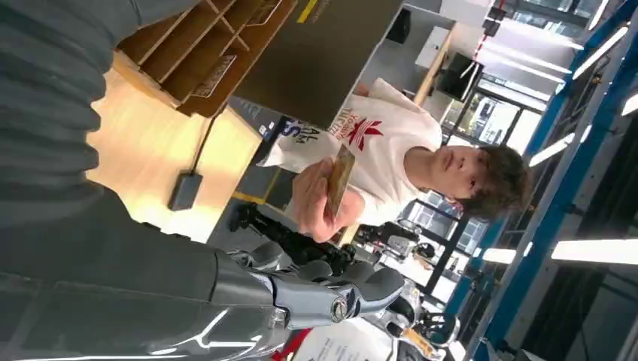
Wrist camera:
Does the point at (460, 89) or the point at (587, 144) sit farther from the camera?
the point at (587, 144)
Which is closest to the camera between the point at (192, 159) and the point at (588, 293)?
the point at (192, 159)
Which is the more distant of the point at (593, 126) and the point at (276, 92)?
the point at (593, 126)
What distance is the point at (187, 217) from the camera at? No need to be exact. Don't use digits.
sixty-seven centimetres
Estimate, in the real 3D scene, the distance from the point at (276, 92) to the point at (593, 126). No need to be exact. Don't use digits.
four hundred thirty-one centimetres
